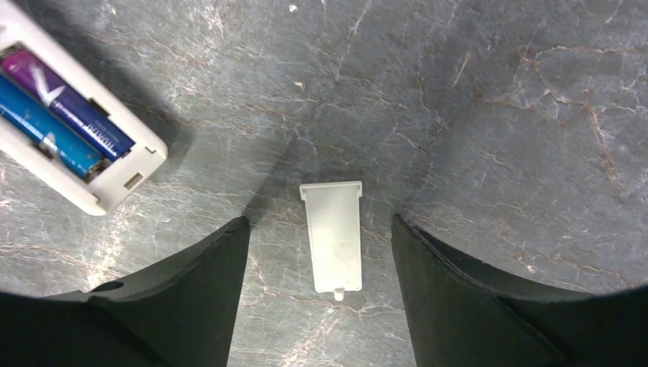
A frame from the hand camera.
The point at (343, 323) and the point at (300, 26) differ in depth, and the closer of them is the point at (300, 26).
The point at (140, 81) sits 5.0 in from the camera.
The point at (153, 194) appears at a camera distance of 5.8 in.
From the viewpoint, the point at (402, 339) is farther than the point at (398, 38) by approximately 2.6 in.
The point at (159, 183) and the point at (300, 26) sit about 3.5 in from each other.
Looking through the camera, the point at (159, 183) is about 5.7 in away.
